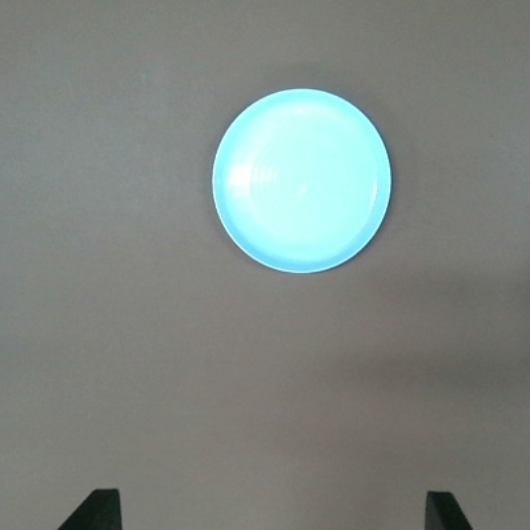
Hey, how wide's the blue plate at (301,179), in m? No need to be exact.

about 0.19 metres

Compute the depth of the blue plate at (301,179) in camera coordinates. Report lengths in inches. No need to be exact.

about 22 inches

